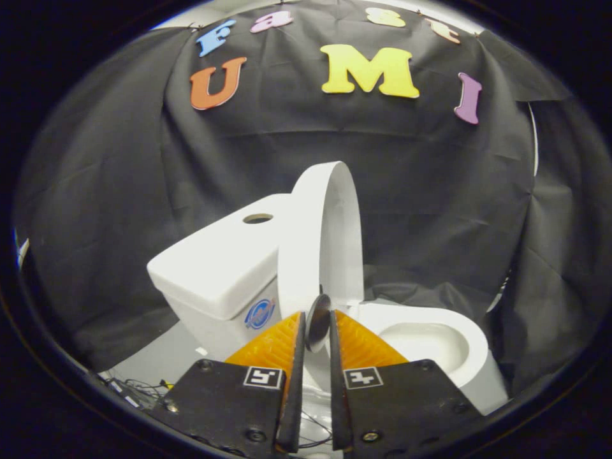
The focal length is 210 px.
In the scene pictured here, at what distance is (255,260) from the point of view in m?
0.222

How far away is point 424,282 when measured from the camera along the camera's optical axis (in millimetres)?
995

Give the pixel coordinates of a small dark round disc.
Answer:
(318, 322)

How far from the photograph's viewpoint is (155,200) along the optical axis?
82.0cm

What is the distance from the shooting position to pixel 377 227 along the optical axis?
0.956 m

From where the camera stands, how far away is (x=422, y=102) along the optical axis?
0.585m

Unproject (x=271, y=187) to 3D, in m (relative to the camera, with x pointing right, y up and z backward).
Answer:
(-0.160, 0.218, -0.914)

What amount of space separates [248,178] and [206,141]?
0.987ft

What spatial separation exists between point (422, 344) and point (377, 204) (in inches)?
27.51

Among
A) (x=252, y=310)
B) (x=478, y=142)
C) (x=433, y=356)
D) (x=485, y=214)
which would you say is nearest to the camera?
(x=252, y=310)

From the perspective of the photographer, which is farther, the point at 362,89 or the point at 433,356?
the point at 362,89

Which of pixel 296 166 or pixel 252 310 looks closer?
pixel 252 310

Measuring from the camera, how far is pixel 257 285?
213mm

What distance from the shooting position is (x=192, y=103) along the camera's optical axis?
658 millimetres

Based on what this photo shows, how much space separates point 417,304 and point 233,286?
1161 mm

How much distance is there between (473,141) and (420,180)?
37.4 centimetres

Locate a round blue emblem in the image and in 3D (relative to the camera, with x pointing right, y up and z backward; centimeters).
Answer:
(259, 314), at (-5.7, -11.4, -21.9)

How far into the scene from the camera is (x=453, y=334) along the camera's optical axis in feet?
1.219

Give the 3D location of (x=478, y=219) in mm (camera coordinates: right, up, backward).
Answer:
(837, 61, -738)

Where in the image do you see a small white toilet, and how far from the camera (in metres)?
(419,344), 0.408 metres

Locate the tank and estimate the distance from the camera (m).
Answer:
(221, 267), 0.208 m

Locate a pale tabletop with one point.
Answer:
(157,364)

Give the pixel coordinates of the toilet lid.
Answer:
(322, 235)
